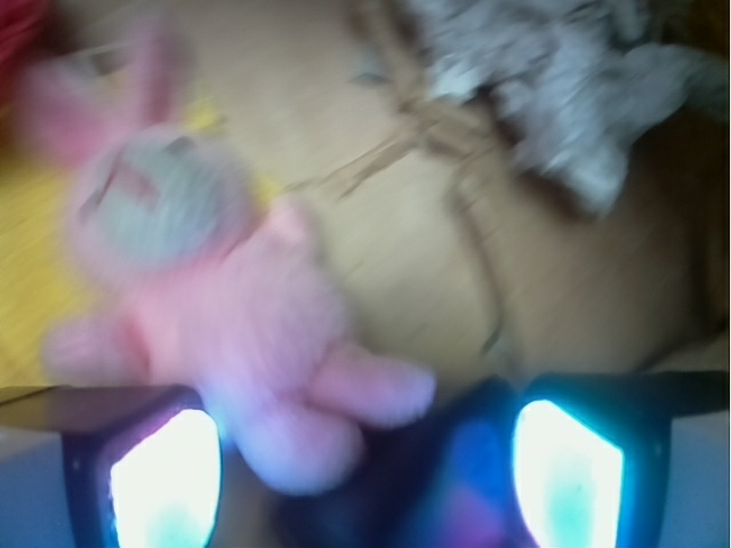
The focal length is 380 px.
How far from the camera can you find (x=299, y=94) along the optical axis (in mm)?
68

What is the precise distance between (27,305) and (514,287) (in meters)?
0.093

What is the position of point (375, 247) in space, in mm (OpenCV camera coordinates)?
(5, -6, 71)

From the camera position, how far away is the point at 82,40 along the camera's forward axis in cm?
6.5

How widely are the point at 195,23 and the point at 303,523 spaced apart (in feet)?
0.319

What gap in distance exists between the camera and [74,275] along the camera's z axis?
67 mm

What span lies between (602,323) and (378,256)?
47mm

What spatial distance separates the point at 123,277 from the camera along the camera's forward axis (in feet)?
0.218

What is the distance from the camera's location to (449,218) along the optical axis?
0.070 m

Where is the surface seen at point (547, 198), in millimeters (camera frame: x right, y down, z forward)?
(38, -16, 71)

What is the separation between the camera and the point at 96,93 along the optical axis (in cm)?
6.6

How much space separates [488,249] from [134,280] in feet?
0.215

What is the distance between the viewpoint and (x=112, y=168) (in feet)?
0.213

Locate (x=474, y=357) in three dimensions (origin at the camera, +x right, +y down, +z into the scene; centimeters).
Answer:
(2.5, 1.5, 7.3)

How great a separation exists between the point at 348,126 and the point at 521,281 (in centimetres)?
4.4

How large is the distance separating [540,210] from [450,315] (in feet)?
0.087

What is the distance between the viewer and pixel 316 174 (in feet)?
0.227

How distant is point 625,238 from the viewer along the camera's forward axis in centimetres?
7.2
